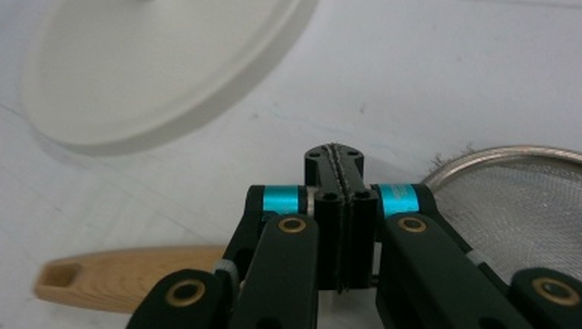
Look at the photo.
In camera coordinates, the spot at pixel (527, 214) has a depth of 9.2 centimetres.
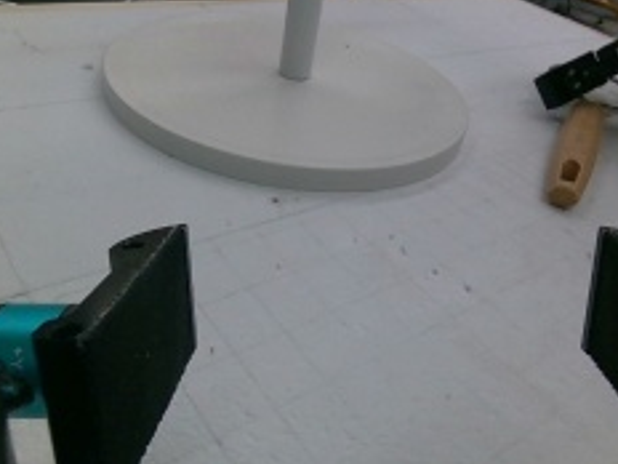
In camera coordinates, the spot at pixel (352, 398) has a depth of 18.0 centimetres.
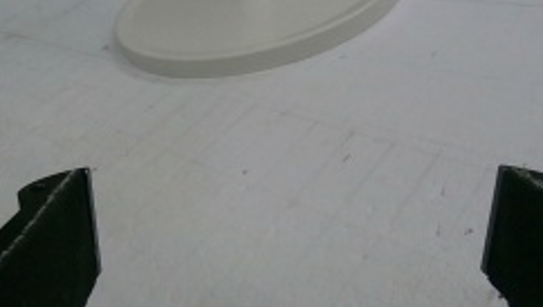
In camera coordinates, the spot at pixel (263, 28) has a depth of 29.2 centimetres.
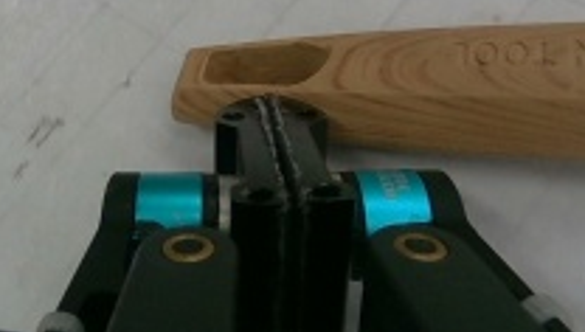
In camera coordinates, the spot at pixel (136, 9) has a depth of 13.3 centimetres.
